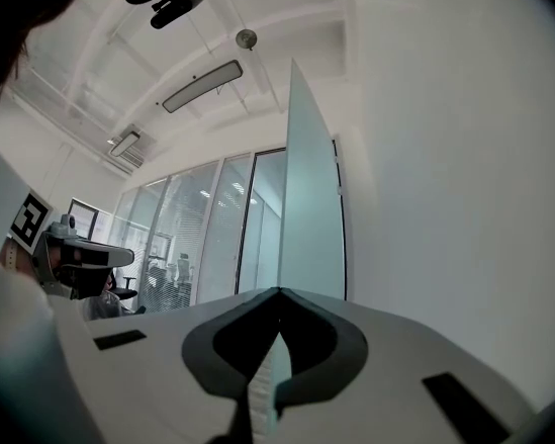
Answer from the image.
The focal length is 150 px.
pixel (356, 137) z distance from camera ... 1.29 metres
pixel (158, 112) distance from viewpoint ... 2.26 metres
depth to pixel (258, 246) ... 1.37 metres
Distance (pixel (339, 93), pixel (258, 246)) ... 2.18 metres
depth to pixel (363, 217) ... 1.07 metres
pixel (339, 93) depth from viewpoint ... 1.56 metres
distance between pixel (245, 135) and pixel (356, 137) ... 1.37 metres
